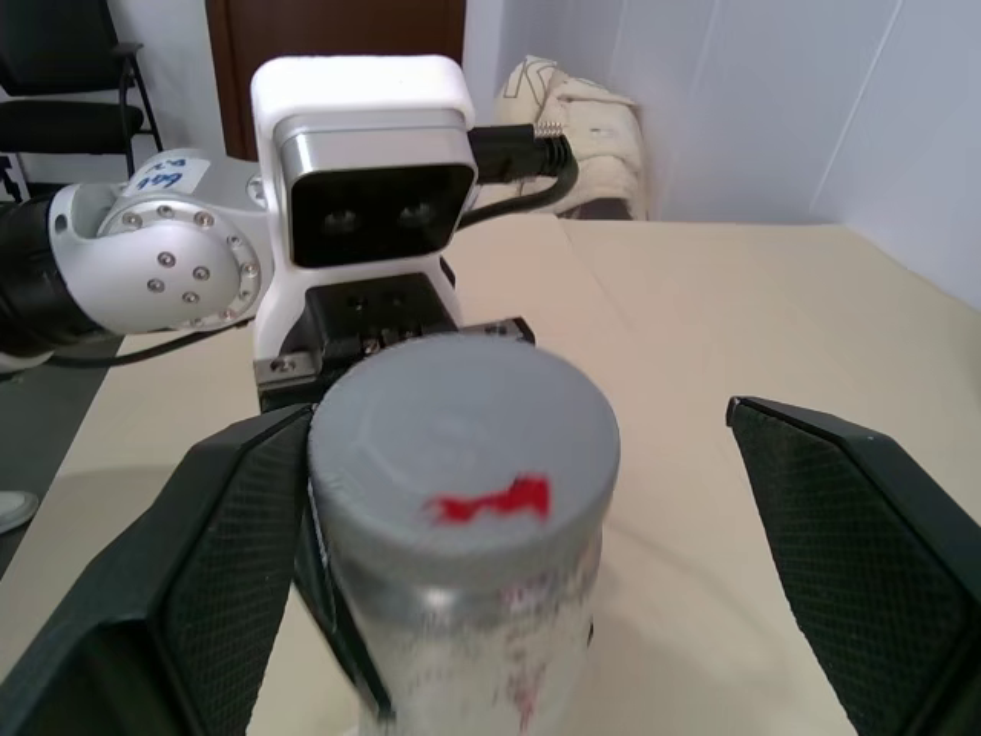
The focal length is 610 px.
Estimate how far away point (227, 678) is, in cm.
6.6
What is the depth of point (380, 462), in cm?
8.9
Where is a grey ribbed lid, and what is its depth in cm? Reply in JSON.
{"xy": [445, 440], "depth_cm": 9.4}
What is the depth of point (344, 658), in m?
0.116
